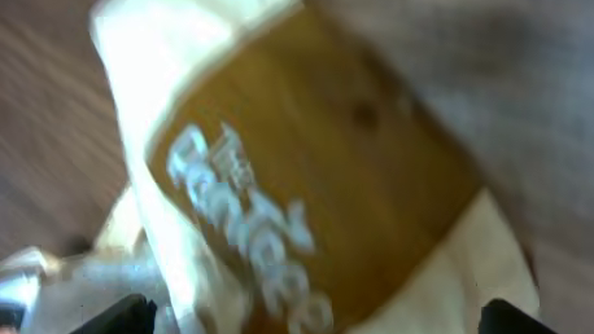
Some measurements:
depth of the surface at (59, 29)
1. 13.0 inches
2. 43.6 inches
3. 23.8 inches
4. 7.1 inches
4
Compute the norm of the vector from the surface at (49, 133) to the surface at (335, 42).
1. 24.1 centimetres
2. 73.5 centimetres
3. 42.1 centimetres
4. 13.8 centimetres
4
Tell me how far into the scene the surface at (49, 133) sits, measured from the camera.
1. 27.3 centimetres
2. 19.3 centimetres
2
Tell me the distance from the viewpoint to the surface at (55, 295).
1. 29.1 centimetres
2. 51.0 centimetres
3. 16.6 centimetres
3
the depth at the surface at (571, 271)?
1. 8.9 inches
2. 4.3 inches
2
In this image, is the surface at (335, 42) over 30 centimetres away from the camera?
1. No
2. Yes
1
